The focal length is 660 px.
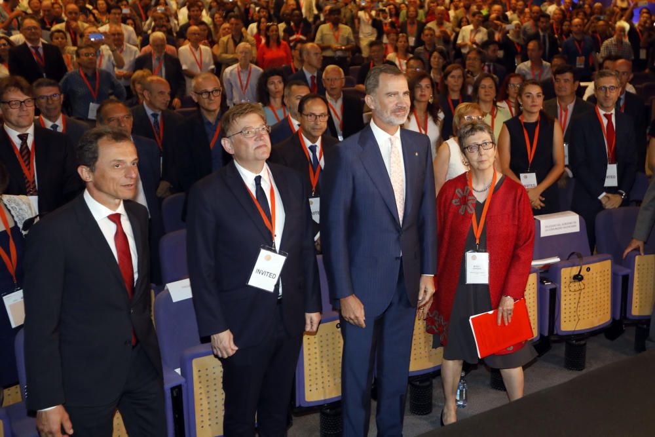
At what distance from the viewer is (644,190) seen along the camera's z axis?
17.6 feet

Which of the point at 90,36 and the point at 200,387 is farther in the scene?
the point at 90,36

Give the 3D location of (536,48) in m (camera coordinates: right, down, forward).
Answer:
(2.75, -2.24, 8.73)

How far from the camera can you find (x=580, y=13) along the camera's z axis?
12656mm

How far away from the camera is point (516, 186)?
318cm

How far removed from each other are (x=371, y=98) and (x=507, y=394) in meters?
1.77

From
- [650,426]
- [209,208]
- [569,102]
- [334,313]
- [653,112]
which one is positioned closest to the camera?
[650,426]

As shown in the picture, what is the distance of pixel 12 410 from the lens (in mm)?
2715

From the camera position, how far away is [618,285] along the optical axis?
13.4 feet

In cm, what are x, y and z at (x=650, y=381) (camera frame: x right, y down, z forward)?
(76, 38, 156)

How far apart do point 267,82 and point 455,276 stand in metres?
3.38

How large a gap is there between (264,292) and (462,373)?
5.34ft

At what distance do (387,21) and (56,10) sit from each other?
582 centimetres

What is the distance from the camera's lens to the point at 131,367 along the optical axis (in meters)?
2.38

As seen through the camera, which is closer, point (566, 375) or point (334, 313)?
point (334, 313)

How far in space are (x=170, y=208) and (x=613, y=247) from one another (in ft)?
9.84

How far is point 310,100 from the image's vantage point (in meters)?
4.17

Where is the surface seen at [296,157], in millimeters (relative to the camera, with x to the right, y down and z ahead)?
(-199, -390, 4250)

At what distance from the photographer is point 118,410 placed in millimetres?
2598

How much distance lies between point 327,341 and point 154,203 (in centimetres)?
188

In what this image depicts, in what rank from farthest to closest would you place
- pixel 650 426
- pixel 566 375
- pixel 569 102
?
pixel 569 102 > pixel 566 375 > pixel 650 426

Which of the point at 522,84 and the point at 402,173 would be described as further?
the point at 522,84

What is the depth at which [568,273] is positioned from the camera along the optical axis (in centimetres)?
390
